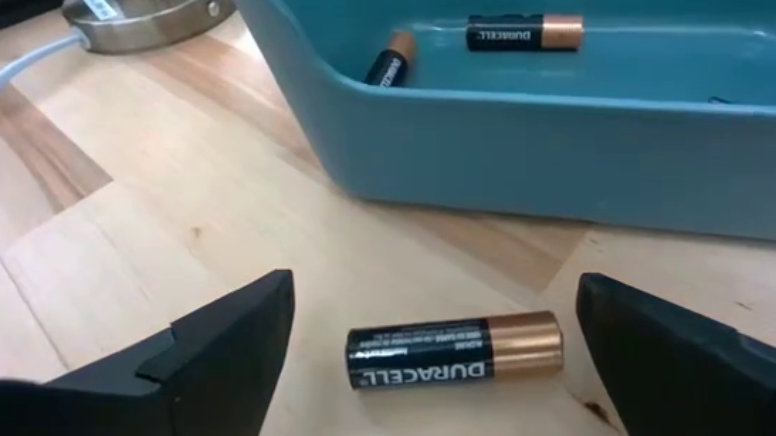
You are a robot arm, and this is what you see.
Facing the camera, which way do I nudge the Duracell battery at (505,347) so it gets nearer the black-and-copper battery at (388,70), my left or right?
right
Suppose the black-and-copper battery at (388,70) and the Duracell battery at (505,347) were aligned directly in front of the lens, one behind the other. Which would hide the other, the black-and-copper battery at (388,70) or the Duracell battery at (505,347)?
the Duracell battery
Suppose the picture is spun 180°: on which side of the black-and-copper battery at (388,70) does the Duracell battery at (505,347) land, right or left?
left
First claim: the Duracell battery at (505,347) is closer to the camera than the black-and-copper battery at (388,70). Second claim: the black-and-copper battery at (388,70) is closer to the camera than the Duracell battery at (505,347). Which should be accepted, the first claim or the second claim?
the first claim
